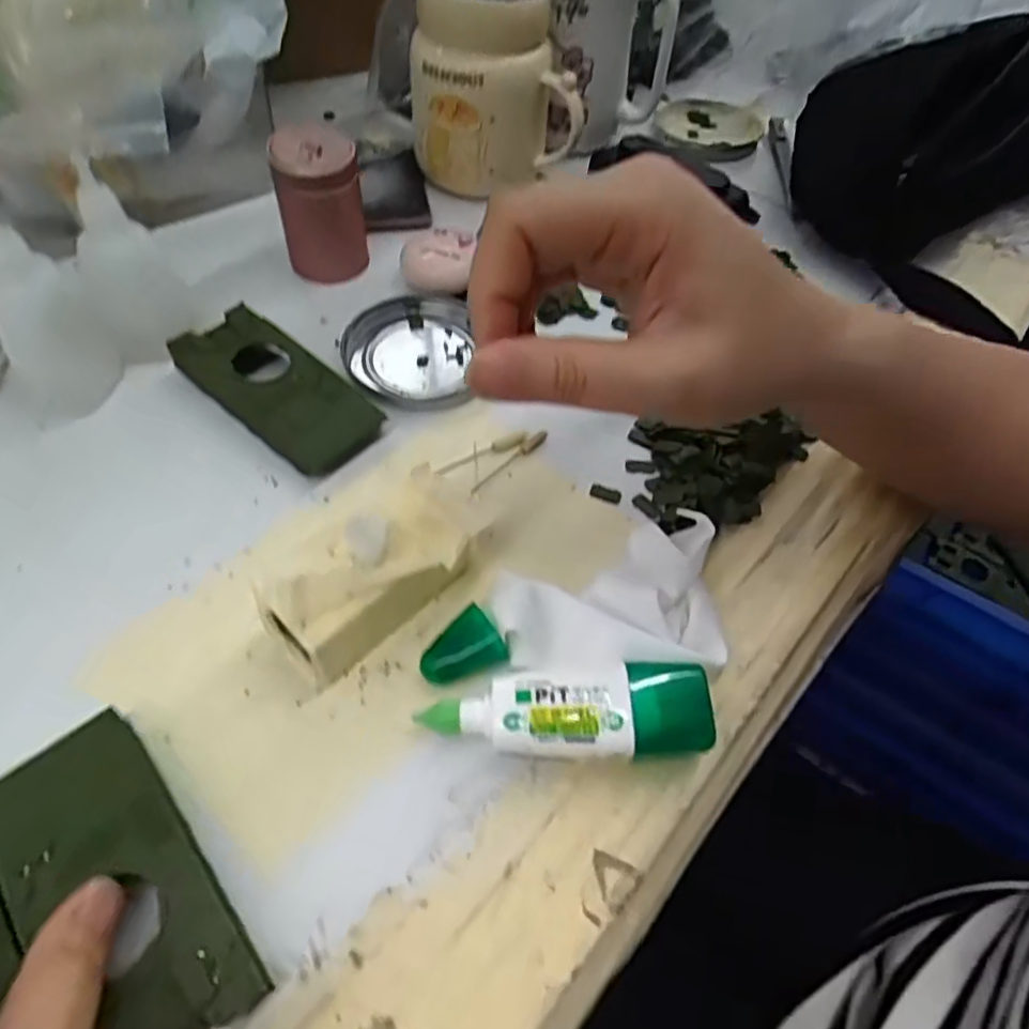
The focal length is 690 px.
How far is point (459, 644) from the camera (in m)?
0.246
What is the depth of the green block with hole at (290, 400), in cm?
33.1
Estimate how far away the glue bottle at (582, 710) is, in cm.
24.2
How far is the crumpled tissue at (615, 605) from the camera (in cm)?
27.5
